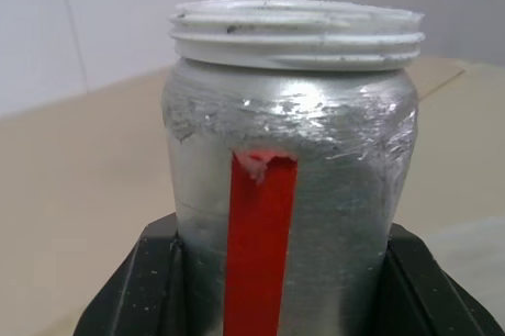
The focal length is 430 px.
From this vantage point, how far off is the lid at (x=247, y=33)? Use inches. 2.4
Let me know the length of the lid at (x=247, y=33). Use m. 0.039
